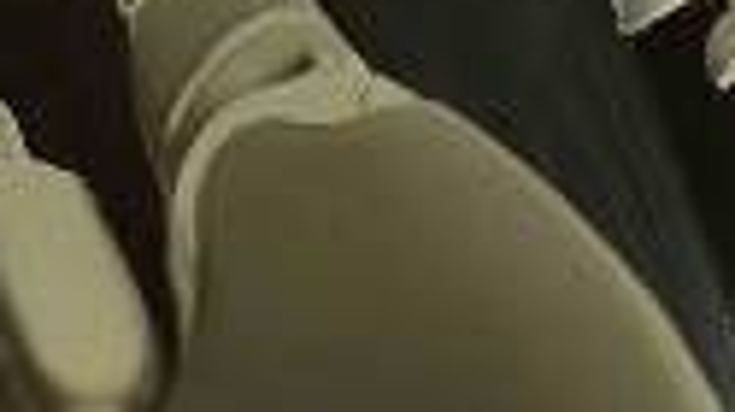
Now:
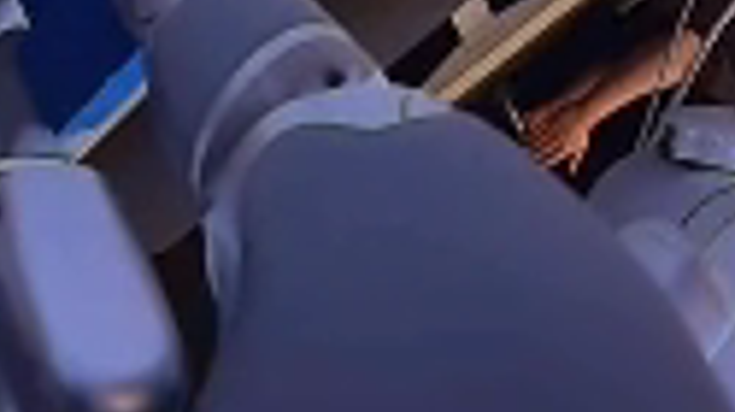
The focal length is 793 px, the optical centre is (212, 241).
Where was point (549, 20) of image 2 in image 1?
out of view
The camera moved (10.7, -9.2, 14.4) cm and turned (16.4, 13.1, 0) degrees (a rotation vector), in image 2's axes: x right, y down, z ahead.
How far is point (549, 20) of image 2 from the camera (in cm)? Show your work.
Match in image 1: out of view, so can't triangulate
Estimated depth ≈ 145.3 cm
